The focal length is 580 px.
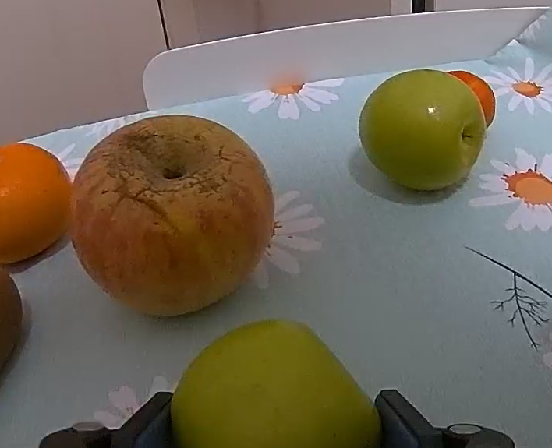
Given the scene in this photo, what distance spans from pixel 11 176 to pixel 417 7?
327 mm

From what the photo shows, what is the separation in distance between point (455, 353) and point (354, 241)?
0.069 m

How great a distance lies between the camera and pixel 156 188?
18.1 cm

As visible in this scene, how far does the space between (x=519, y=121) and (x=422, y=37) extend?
8.5 centimetres

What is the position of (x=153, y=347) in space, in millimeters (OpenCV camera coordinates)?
(-45, 44, 205)

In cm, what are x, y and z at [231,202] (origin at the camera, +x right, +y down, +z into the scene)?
(-1.4, -0.7, 18.6)

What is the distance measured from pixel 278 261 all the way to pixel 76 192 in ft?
0.283

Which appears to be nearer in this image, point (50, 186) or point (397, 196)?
point (50, 186)

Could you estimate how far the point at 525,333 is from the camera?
0.192m

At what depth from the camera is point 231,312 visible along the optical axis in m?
0.214

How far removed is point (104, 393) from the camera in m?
0.189

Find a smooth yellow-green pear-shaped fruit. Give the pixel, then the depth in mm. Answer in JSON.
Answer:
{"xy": [275, 422], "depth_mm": 117}

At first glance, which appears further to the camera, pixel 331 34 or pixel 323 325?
pixel 331 34

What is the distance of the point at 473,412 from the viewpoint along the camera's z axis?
17.0 cm

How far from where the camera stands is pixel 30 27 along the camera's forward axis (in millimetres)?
1102

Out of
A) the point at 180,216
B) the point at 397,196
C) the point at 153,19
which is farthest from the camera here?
the point at 153,19

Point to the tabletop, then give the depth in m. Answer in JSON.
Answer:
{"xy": [402, 280], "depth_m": 0.219}

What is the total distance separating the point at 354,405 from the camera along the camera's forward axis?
0.125 metres

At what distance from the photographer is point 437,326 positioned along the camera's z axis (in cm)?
20.0
